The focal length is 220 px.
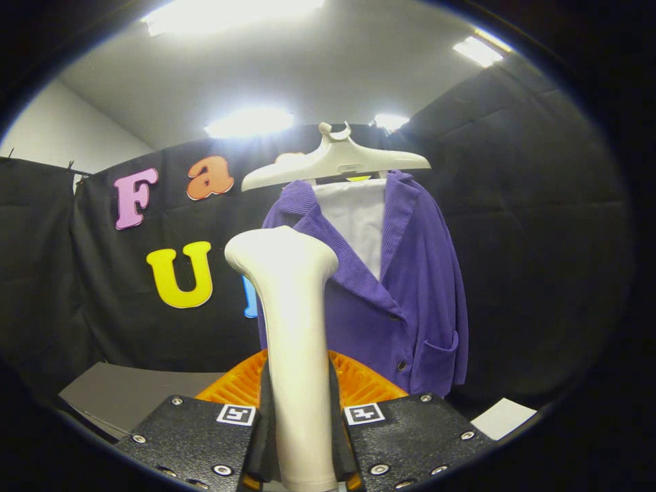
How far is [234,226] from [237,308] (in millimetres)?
400

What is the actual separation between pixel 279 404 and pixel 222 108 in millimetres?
3042

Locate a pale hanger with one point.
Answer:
(337, 160)

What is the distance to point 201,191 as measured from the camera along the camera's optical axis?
0.860m

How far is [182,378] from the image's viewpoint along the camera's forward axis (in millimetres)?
348

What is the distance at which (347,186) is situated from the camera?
374 mm

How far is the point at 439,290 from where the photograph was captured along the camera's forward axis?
1.192 ft

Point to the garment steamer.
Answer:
[292,321]

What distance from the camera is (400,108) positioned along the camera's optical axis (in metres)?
2.506

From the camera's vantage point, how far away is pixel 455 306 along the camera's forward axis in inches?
14.92

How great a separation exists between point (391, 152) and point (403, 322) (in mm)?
388

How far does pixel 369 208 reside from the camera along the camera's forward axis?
37.7 cm

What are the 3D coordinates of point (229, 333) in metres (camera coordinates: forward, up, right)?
(0.810, -0.422, -0.404)

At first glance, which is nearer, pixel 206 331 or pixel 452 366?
pixel 452 366

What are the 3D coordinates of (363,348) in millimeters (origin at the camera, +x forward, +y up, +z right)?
(337, -194, 64)

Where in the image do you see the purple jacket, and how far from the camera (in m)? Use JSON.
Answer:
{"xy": [408, 287], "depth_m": 0.361}

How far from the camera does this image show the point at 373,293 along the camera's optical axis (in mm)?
322

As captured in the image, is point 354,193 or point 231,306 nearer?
point 354,193

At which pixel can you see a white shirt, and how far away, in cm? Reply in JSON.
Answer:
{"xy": [357, 219], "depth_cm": 37.3}

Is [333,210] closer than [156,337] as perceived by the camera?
Yes

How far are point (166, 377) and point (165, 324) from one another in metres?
0.482
